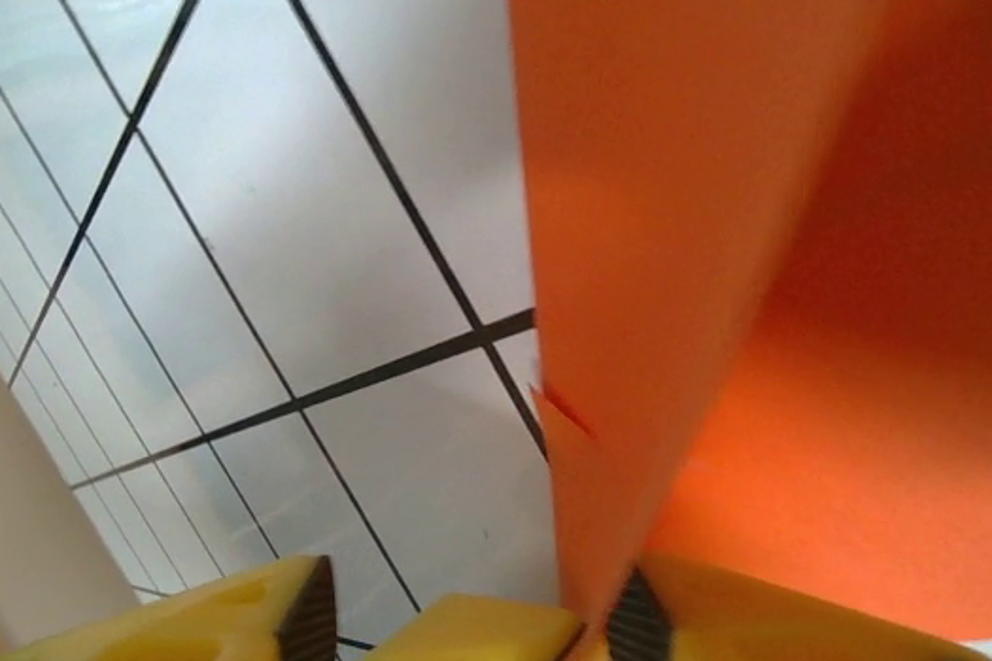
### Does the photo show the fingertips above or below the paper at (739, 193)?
below

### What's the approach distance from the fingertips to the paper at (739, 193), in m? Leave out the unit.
0.028

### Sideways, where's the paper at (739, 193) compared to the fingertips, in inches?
1.4 right

